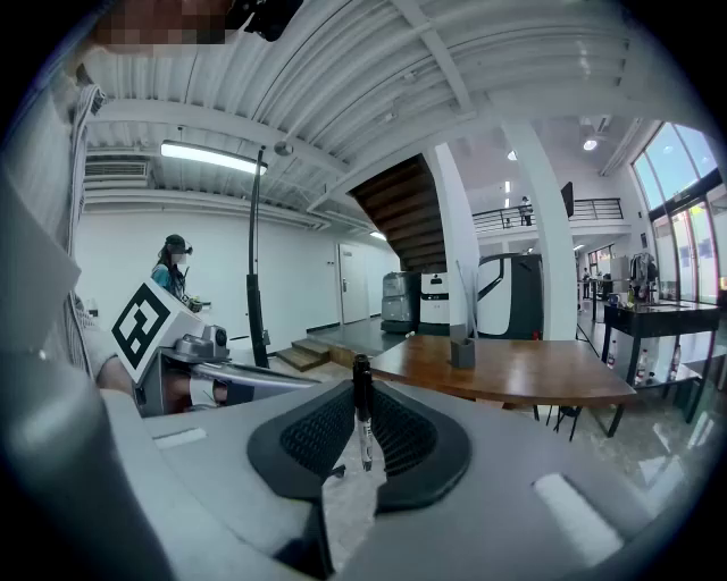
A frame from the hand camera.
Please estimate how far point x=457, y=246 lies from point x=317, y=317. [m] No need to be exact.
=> Approximately 2.8 m
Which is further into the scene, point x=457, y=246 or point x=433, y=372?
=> Point x=457, y=246
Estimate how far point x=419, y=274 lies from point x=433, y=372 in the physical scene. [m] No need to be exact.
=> Approximately 2.5 m
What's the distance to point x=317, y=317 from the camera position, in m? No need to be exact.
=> Approximately 3.4 m
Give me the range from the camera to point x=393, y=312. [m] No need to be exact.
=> Approximately 2.8 m
